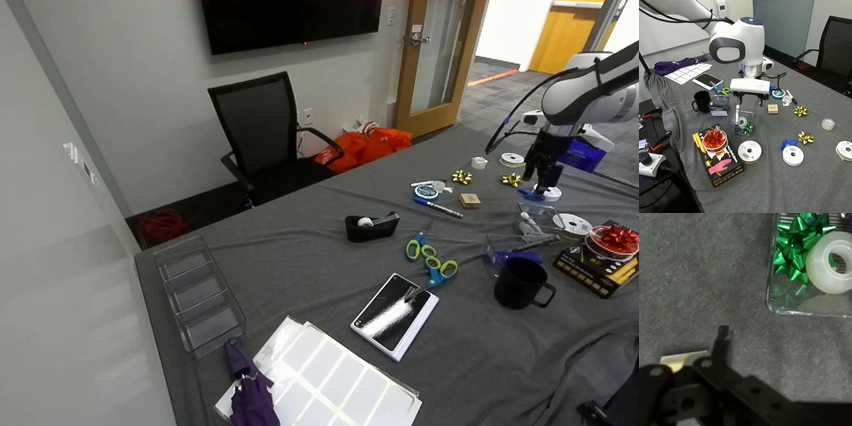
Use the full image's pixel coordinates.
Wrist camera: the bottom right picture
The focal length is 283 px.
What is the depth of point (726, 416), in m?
0.097
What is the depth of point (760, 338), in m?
0.319
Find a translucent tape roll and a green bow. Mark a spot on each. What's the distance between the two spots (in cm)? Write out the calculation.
Translucent tape roll: at (819, 268), depth ≈ 24.8 cm
Green bow: at (792, 248), depth ≈ 26.1 cm
Difference in the image plane ≈ 3.0 cm
Depth difference = 26.1 − 24.8 = 1.3 cm
Straight-line distance = √(difference in the image plane² + depth difference²) = √(3.0² + 1.3²) = 3.3 cm
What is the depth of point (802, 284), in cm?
29.9
